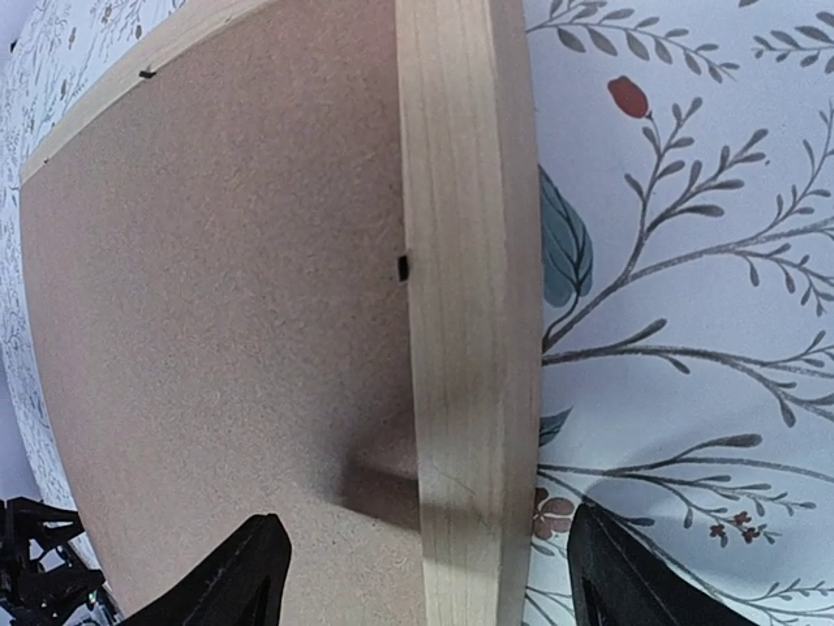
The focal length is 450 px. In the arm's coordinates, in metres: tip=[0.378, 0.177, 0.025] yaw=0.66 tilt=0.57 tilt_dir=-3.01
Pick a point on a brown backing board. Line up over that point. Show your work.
Brown backing board: at (213, 234)
Going straight down, the gripper lands at: (440, 522)
Error right in the image ≈ -0.083 m
Error up in the image ≈ 0.072 m
Image right, in the arm's axes = (cos(yaw), sin(yaw)) = (cos(0.66), sin(0.66)) = (0.790, 0.613)
Image up, in the arm's axes = (-sin(yaw), cos(yaw)) = (-0.613, 0.790)
Move = error right × image right + error up × image up = -0.083 × (0.790, 0.613) + 0.072 × (-0.613, 0.790) = (-0.110, 0.006) m
Target = tip + move = (0.378, 0.177) + (-0.110, 0.006) = (0.268, 0.183) m
Length of the move = √((-0.110)² + 0.006²) = 0.110 m
Lined up before the move (within 0.02 m)? 0.110 ≥ 0.02, so no
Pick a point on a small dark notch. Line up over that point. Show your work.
Small dark notch: at (404, 260)
Going straight down, the gripper lands at: (440, 522)
Error right in the image ≈ -0.009 m
Error up in the image ≈ 0.063 m
Image right, in the arm's axes = (cos(yaw), sin(yaw)) = (cos(0.66), sin(0.66)) = (0.790, 0.613)
Image up, in the arm's axes = (-sin(yaw), cos(yaw)) = (-0.613, 0.790)
Move = error right × image right + error up × image up = -0.009 × (0.790, 0.613) + 0.063 × (-0.613, 0.790) = (-0.046, 0.044) m
Target = tip + move = (0.378, 0.177) + (-0.046, 0.044) = (0.332, 0.221) m
Length of the move = √((-0.046)² + 0.044²) = 0.064 m
Lined up before the move (within 0.02 m)? 0.064 ≥ 0.02, so no
